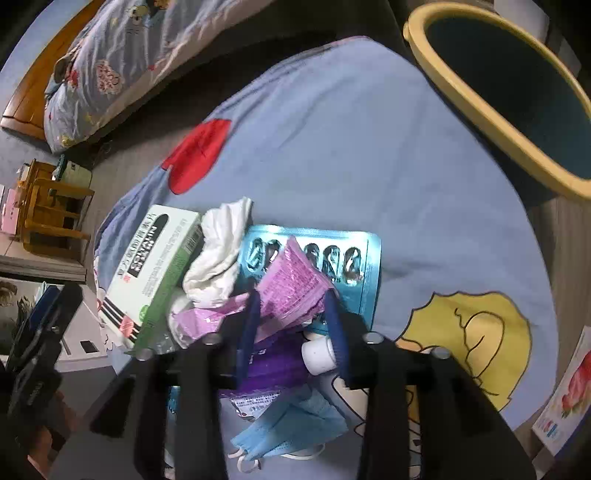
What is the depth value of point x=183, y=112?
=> approx. 621 mm
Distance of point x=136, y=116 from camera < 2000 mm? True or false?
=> true
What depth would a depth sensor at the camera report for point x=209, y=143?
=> approx. 199 mm
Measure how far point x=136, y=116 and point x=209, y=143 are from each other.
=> approx. 1058 mm
